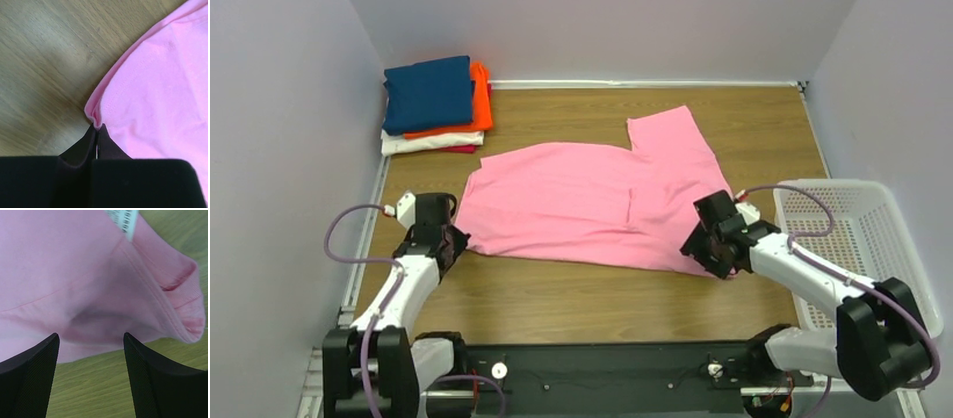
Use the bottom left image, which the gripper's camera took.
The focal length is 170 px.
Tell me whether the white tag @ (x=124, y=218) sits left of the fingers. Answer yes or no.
No
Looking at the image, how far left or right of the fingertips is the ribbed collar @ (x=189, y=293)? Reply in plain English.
Maybe 74 mm to the right.
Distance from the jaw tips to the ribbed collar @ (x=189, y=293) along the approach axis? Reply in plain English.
Looks like 11 mm.
